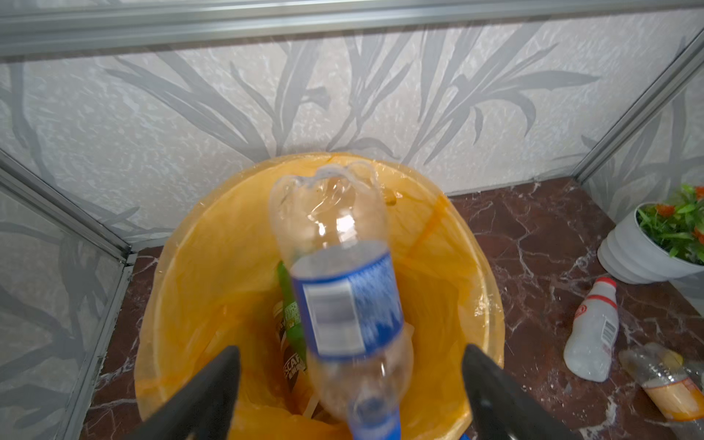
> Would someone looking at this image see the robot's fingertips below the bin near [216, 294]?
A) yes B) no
A
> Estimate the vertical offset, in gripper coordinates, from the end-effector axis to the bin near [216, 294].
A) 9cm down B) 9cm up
A
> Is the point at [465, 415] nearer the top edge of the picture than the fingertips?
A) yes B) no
B
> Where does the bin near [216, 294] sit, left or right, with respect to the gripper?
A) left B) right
A
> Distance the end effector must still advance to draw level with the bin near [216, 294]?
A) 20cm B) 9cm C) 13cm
C
